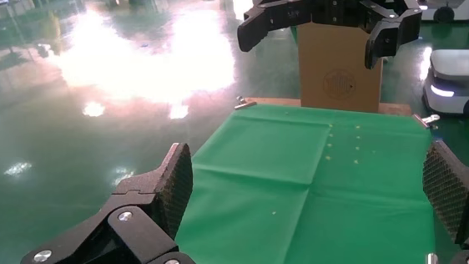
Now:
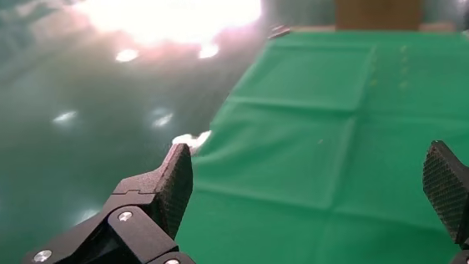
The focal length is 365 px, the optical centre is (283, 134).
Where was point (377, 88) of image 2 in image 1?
[332, 163]
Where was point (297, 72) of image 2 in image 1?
[258, 142]
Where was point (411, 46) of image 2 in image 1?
[365, 125]
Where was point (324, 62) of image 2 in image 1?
[284, 134]
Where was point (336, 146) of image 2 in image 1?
[288, 218]
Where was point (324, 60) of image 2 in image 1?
[284, 133]
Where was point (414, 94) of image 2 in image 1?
[365, 172]
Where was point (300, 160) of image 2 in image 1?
[252, 231]
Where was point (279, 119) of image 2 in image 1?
[235, 188]
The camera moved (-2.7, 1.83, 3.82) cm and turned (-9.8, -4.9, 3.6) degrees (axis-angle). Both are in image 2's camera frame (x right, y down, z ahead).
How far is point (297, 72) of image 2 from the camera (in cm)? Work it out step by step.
In image 1: (258, 142)
Lens distortion: small
Corrected for the turn = (258, 142) rotated by (9.8, 4.9, -3.6) degrees = (288, 80)
Shift in x = 288 − 297 = -9 px, too small to triangulate
Estimated depth ≈ 103.2 cm
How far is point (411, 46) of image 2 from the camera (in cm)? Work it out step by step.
In image 1: (365, 125)
Lens distortion: small
Corrected for the turn = (365, 125) rotated by (9.8, 4.9, -3.6) degrees = (398, 54)
Shift in x = 398 − 411 = -13 px
Pixels from centre = 398 − 283 = 115 px
Depth = (focal length × move right − pixels from centre × move ahead) / shift = (365 × (-2.7) − 115 × 3.82) / (-13) = (-985.5 − 439.3) / (-13) = -1424.8 / (-13) = 109.6 cm
